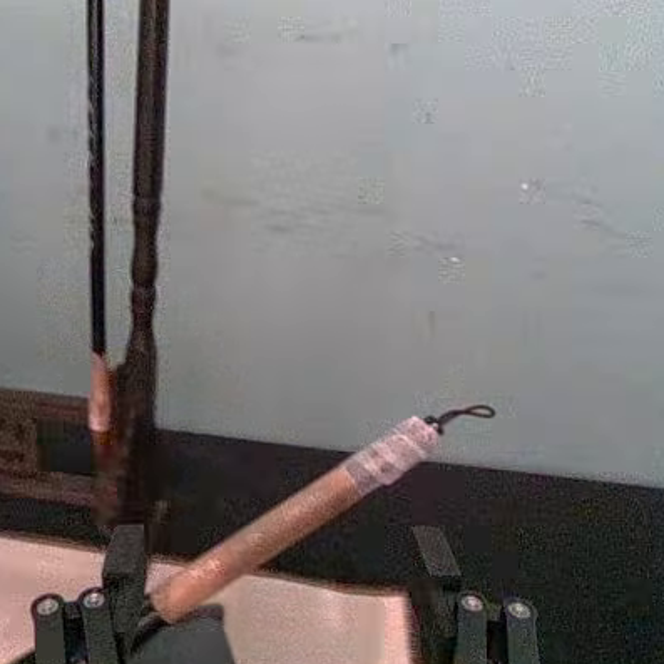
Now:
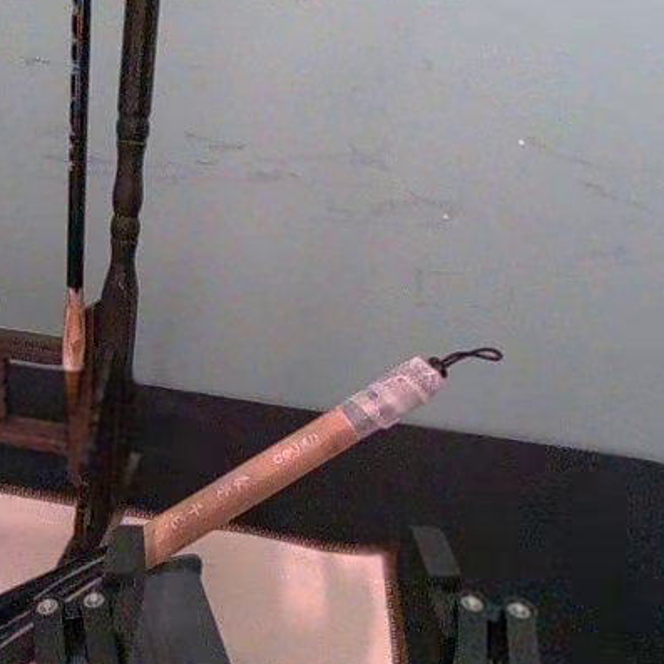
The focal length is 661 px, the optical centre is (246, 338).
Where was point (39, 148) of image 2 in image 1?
[64, 212]
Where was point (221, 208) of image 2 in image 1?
[237, 261]
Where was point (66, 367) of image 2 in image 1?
[92, 426]
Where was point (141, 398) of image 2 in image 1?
[165, 449]
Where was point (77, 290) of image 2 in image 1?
[101, 354]
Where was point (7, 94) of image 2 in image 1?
[33, 165]
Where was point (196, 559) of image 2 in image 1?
[219, 608]
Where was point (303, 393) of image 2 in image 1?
[325, 434]
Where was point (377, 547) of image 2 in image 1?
[399, 589]
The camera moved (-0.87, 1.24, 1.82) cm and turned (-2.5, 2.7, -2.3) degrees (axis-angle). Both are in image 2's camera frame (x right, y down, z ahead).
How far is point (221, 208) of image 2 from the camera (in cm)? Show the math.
Match in image 1: (237, 261)
Lens distortion: small
Without the rotation = (237, 261) rotated by (2.5, -2.7, 2.3) degrees = (209, 231)
Shift in y = 231 − 208 = 23 px
Pixels from centre = 231 − 338 = -107 px
Depth = (focal length × move down − pixels from centre × move ahead) ÷ shift = (661 × 1.24 − (-107) × 1.82) ÷ 23 = (819.64 − (-194.74)) ÷ 23 = 1014.38 ÷ 23 = 44.1 cm
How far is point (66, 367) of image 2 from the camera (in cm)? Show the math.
Match in image 1: (92, 426)
Lens distortion: small
Without the rotation = (92, 426) rotated by (2.5, -2.7, 2.3) degrees = (57, 391)
Shift in y = 391 − 367 = 24 px
Pixels from centre = 391 − 338 = 53 px
Depth = (focal length × move down − pixels from centre × move ahead) ÷ shift = (661 × 1.24 − 53 × 1.82) ÷ 24 = (819.64 − 96.46) ÷ 24 = 723.18 ÷ 24 = 30.1 cm
